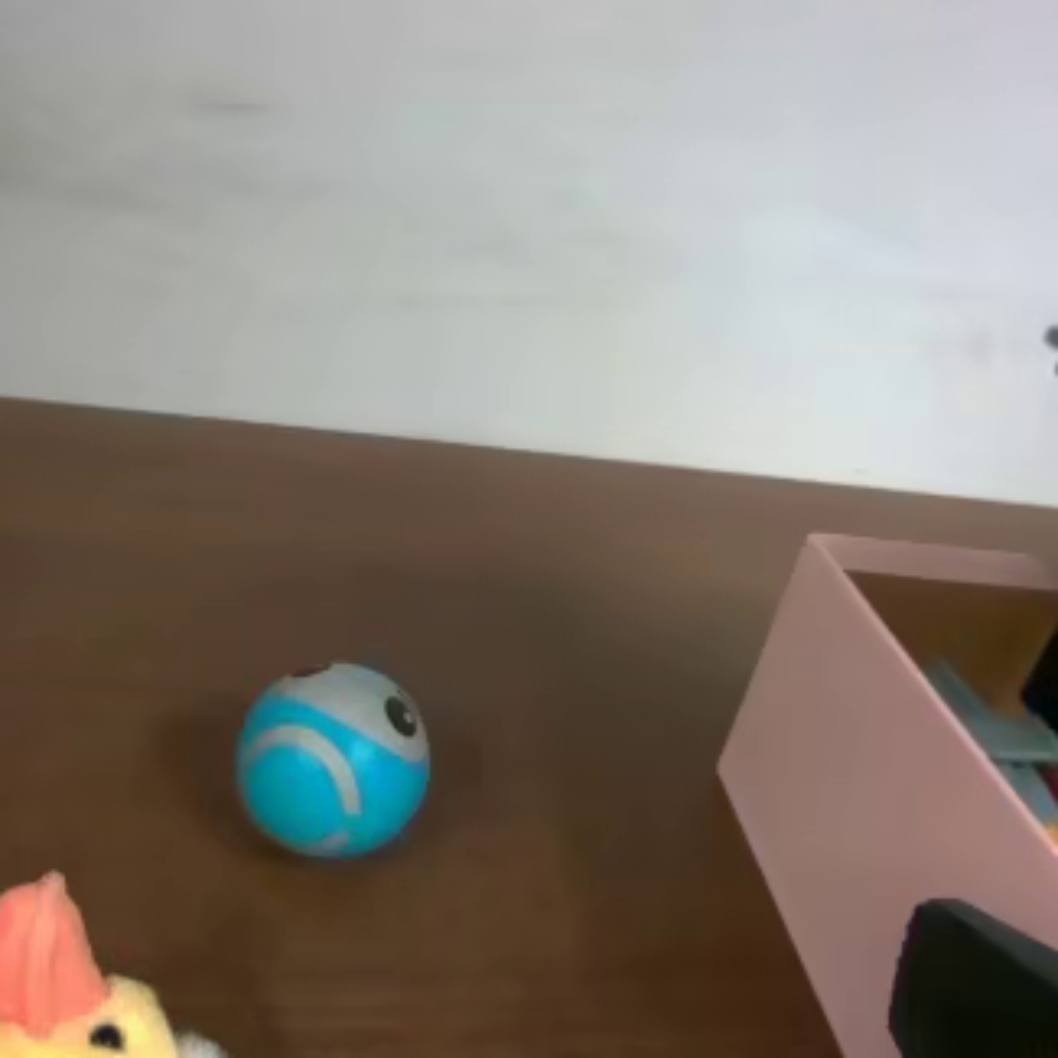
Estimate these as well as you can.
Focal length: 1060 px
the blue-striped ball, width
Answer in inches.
2.2 inches
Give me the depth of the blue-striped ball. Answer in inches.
11.7 inches
